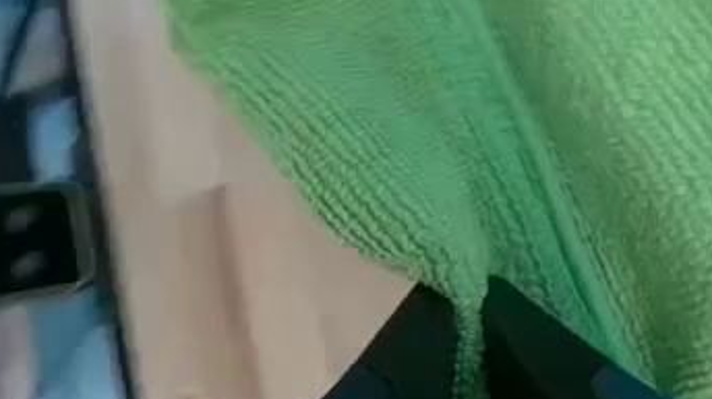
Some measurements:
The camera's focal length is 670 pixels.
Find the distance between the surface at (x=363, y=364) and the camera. approximately 2.9in
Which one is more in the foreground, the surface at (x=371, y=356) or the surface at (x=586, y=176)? the surface at (x=371, y=356)
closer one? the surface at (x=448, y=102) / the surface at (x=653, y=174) the surface at (x=653, y=174)
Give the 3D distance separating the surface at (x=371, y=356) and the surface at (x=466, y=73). approximately 2.4in
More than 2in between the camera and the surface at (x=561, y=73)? yes
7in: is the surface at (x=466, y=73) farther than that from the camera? no
